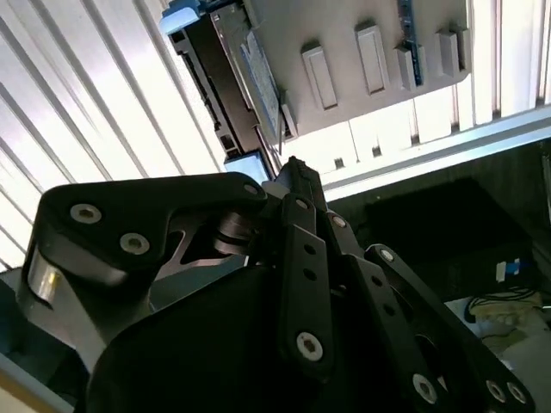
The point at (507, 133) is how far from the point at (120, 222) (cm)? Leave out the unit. 38.1
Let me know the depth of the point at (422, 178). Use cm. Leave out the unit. 125.5
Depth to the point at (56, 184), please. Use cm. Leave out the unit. 37.0
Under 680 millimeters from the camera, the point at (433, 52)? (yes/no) Yes.
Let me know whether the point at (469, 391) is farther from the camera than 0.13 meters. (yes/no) No.
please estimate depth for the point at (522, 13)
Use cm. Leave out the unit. 27.9
